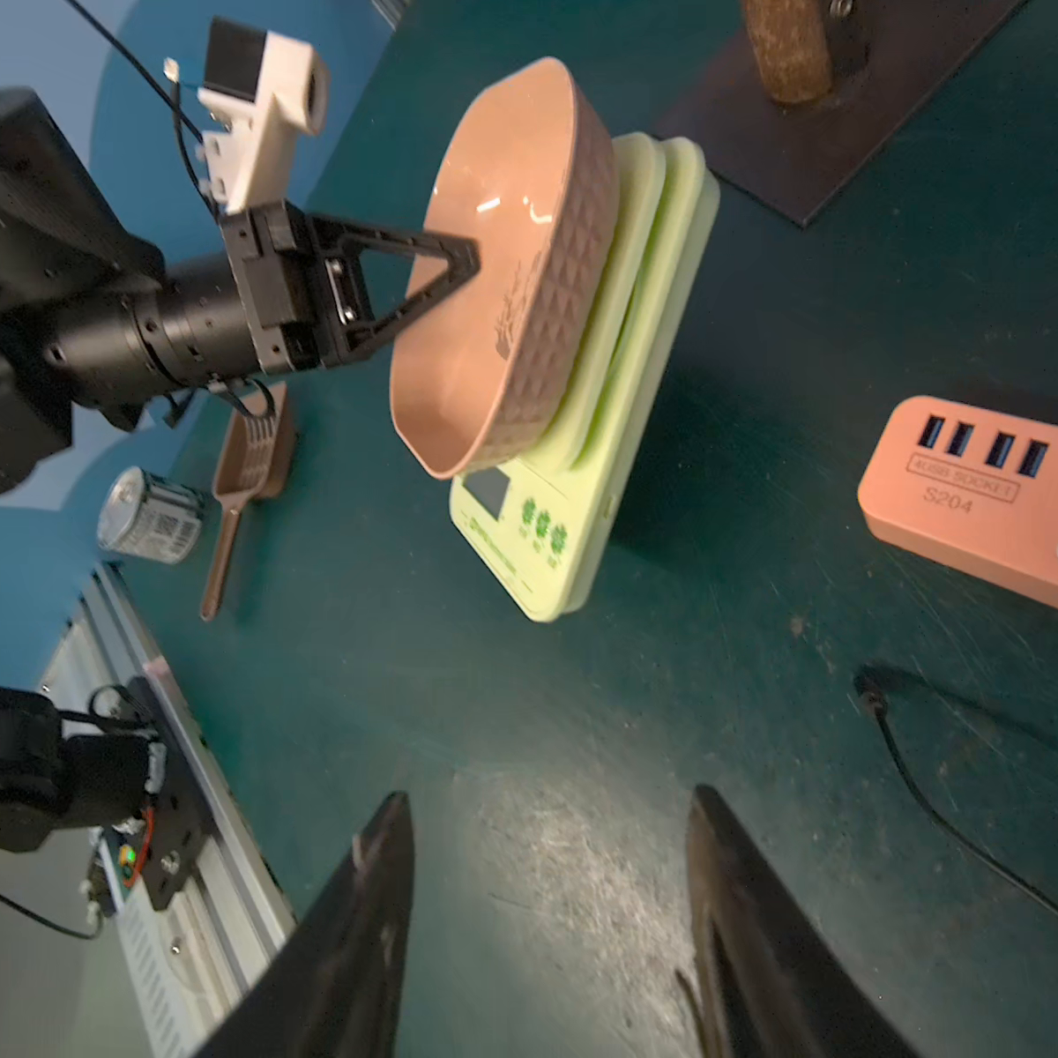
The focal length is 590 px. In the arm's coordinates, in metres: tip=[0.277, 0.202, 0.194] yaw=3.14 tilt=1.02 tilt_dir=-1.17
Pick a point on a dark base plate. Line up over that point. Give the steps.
Dark base plate: at (786, 152)
Spot straight below the gripper: (789, 809)
Offset right in the picture ≈ 0.052 m
Offset up in the picture ≈ 0.308 m
Picture right, in the arm's axes = (cos(yaw), sin(yaw)) = (cos(3.14), sin(3.14)) = (-1.000, 0.002)
Picture up, in the arm's axes = (-sin(yaw), cos(yaw)) = (-0.002, -1.000)
Move = offset right × picture right + offset up × picture up = 0.052 × (-1.000, 0.002) + 0.308 × (-0.002, -1.000) = (-0.053, -0.308) m
New position = tip + move = (0.277, 0.202) + (-0.053, -0.308) = (0.224, -0.106) m
Length of the move = √((-0.053)² + (-0.308)²) = 0.313 m
Lined up to begin with (within 0.02 m)? 0.313 ≥ 0.02, so no
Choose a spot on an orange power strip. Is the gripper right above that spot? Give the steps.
Orange power strip: at (974, 479)
Spot straight below the gripper: (789, 809)
Offset right in the picture ≈ 0.086 m
Offset up in the picture ≈ 0.100 m
Picture right, in the arm's axes = (cos(yaw), sin(yaw)) = (cos(3.14), sin(3.14)) = (-1.000, 0.002)
Picture up, in the arm's axes = (-sin(yaw), cos(yaw)) = (-0.002, -1.000)
Move = offset right × picture right + offset up × picture up = 0.086 × (-1.000, 0.002) + 0.100 × (-0.002, -1.000) = (-0.086, -0.100) m
New position = tip + move = (0.277, 0.202) + (-0.086, -0.100) = (0.191, 0.102) m
Length of the move = √((-0.086)² + (-0.100)²) = 0.132 m
Lined up (within 0.02 m)? 0.132 ≥ 0.02, so no
